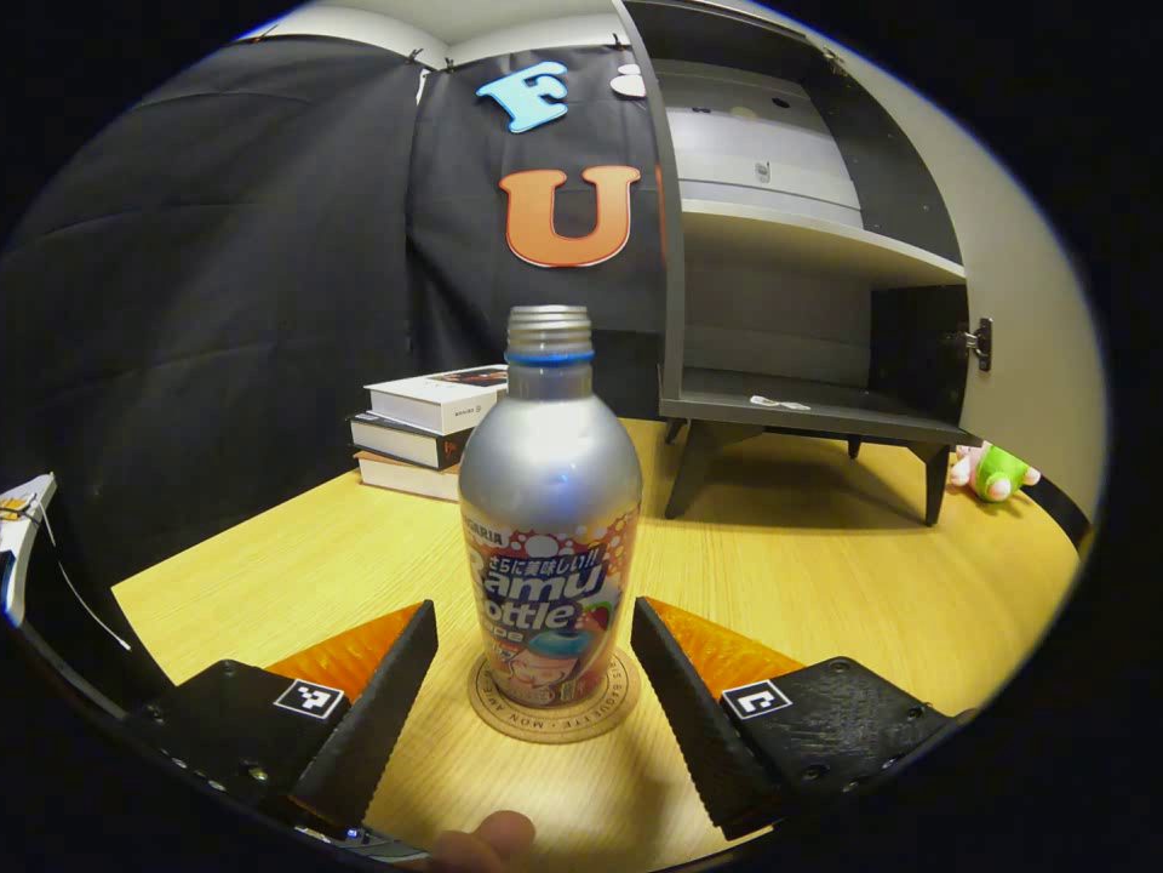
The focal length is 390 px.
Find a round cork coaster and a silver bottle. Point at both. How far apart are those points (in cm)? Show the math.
Round cork coaster: pixel (555, 718), depth ≈ 15.0 cm
Silver bottle: pixel (549, 485), depth ≈ 11.0 cm
Gap in the image plane ≈ 14.7 cm
Depth gap = 15.0 - 11.0 = 4.0 cm
Total distance = sqrt(gap in the image plane^2 + depth gap^2) = sqrt(14.7^2 + 4.0^2) = 15.2 cm
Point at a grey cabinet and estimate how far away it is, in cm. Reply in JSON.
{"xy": [803, 406], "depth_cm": 31.5}
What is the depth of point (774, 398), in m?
0.343
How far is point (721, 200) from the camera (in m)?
0.462
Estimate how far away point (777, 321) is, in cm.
49.3
